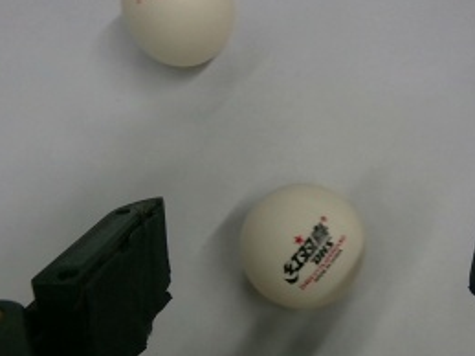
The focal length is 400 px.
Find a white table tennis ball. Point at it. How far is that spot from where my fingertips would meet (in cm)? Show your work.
Where the fingertips would meet: at (318, 235), depth ~ 11.4 cm
White table tennis ball: at (301, 232), depth ~ 11.2 cm
Forward = object depth - fingertip depth = 11.2 - 11.4 = -0.2 cm
Right of the fingertips ~ -0.5 cm
Down from the fingertips ~ -0.1 cm
Total distance = sqrt(forward**2 + right**2 + down**2) = sqrt((-0.2)**2 + (-0.5)**2 + (-0.1)**2) = 0.5 cm
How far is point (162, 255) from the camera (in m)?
0.096
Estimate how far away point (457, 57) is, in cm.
18.1
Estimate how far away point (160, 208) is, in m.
0.097
